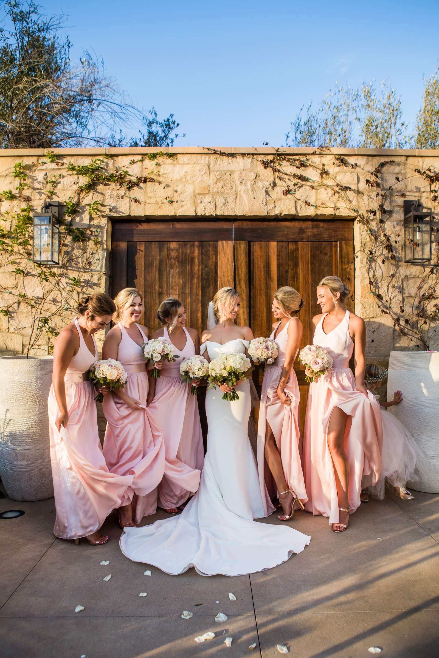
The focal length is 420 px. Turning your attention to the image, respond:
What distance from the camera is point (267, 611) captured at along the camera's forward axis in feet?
8.16

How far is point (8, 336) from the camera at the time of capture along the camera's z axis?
5.23 meters

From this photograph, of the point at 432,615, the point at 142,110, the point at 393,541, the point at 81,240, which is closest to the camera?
the point at 432,615

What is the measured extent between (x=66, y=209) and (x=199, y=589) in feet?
14.5

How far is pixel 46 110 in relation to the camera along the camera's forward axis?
787cm

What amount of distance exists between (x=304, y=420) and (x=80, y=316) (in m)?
2.91

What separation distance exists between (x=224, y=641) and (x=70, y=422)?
2.09 m

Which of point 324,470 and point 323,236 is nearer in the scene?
point 324,470

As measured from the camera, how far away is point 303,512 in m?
4.06

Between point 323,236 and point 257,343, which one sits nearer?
point 257,343

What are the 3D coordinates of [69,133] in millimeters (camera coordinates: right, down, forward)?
(-3040, -3968, 8469)

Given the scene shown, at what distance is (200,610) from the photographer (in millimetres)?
2498

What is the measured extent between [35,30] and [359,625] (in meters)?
10.5

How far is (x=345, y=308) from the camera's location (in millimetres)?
4340

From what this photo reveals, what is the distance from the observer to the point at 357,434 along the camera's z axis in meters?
3.96

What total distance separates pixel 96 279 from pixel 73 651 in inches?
154

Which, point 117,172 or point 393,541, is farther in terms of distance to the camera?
point 117,172

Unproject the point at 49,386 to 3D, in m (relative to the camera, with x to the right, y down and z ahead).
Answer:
(-1.79, 0.61, 4.41)

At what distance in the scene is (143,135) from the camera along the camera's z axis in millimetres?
10273

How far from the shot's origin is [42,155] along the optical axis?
528cm

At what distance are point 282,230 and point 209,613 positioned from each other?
423 cm

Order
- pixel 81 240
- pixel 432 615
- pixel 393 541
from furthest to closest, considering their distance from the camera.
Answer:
pixel 81 240 > pixel 393 541 > pixel 432 615

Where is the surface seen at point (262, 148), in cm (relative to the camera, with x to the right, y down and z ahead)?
(55, -228, 528)
